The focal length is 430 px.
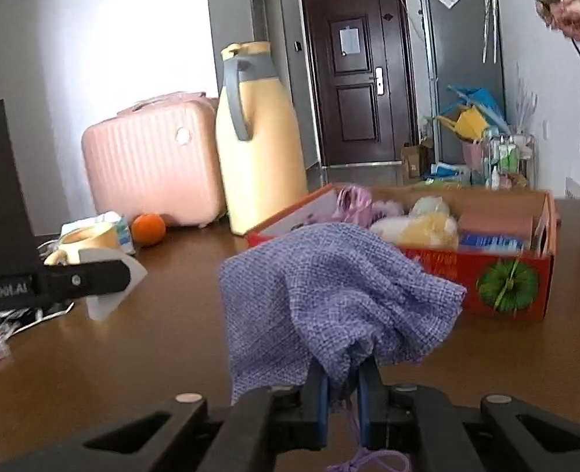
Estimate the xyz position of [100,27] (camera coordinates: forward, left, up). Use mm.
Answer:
(2959, 1568, 1684)

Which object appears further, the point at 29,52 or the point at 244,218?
the point at 29,52

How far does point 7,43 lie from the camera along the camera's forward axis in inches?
129.36

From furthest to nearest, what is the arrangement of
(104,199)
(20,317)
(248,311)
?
(104,199)
(20,317)
(248,311)

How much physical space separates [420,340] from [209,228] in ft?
2.257

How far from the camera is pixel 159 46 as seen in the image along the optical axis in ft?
9.420

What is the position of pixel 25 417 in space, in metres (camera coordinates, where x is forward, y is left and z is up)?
(0.324, 0.254, -0.161)

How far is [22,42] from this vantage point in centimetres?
323.1

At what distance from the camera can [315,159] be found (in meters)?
4.963

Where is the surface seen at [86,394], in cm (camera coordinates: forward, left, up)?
(35.2, 19.4, -14.2)

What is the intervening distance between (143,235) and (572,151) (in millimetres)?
1449

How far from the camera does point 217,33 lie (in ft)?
9.344

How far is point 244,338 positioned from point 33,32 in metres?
4.319

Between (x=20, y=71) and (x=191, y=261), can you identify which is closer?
(x=191, y=261)

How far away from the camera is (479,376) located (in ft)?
0.972

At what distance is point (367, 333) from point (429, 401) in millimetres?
34

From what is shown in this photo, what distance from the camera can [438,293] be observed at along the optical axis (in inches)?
4.97

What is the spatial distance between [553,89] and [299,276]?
1.876 meters

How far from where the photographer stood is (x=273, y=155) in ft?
2.177

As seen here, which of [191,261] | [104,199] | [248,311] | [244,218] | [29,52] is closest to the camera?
[248,311]

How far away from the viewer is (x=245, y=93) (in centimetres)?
63.3

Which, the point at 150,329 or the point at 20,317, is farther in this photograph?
the point at 20,317

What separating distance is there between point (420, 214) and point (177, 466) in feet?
1.668
